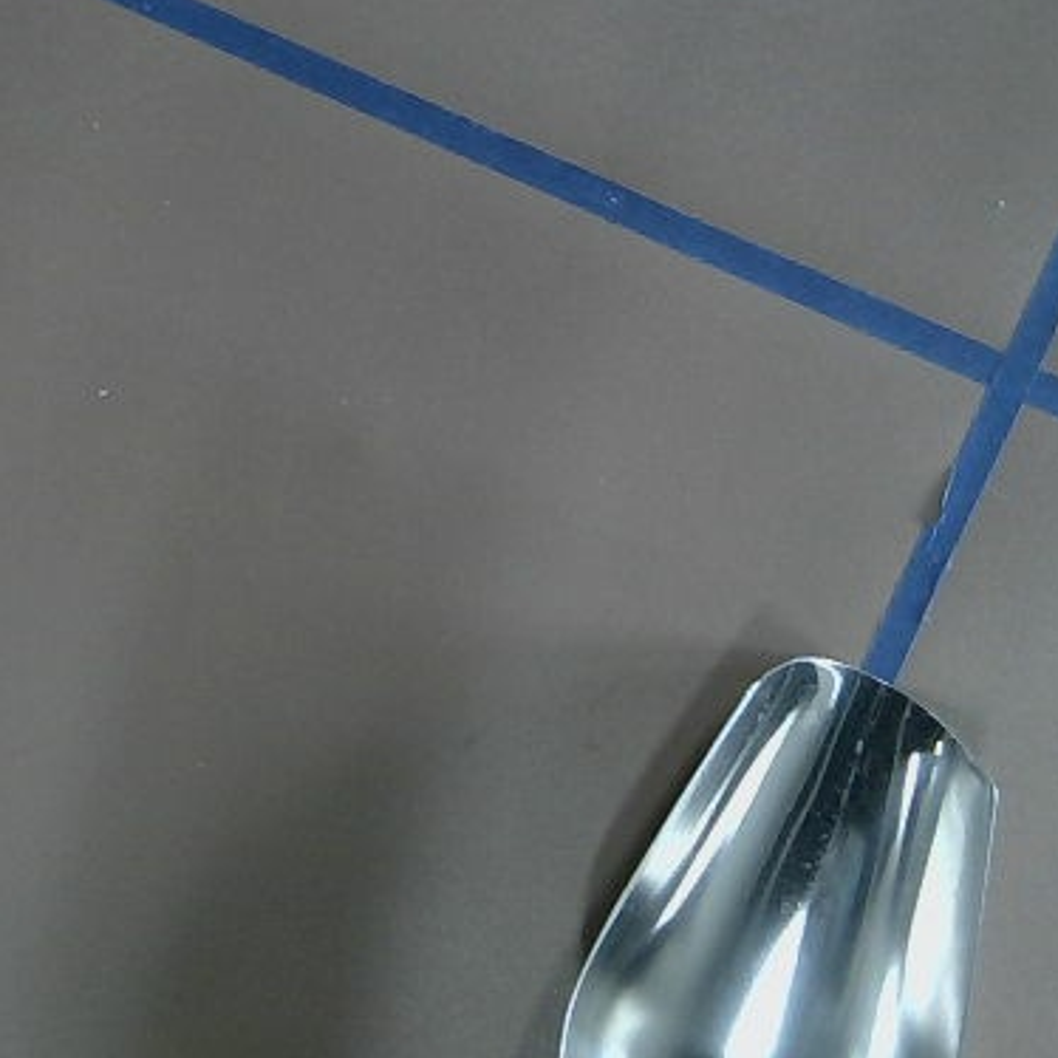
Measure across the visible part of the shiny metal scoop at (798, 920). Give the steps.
Actual size ≈ 9.1 cm
Edge pixels: (627, 894), (971, 947)
Size in the image = sqrt((971 - 627)^2 + (947 - 894)^2) = 348 px
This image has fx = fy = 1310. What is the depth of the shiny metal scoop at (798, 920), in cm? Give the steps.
Distance from the camera = focal length * actual size / size in the image = 1310 * 9.1 / 348 = 34.3 cm
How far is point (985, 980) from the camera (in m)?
0.35
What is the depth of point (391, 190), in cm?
35.8
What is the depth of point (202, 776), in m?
0.36
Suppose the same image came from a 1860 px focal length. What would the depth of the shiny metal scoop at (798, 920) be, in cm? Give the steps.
Distance from the camera = focal length * actual size / size in the image = 1860 * 9.1 / 348 = 48.6 cm
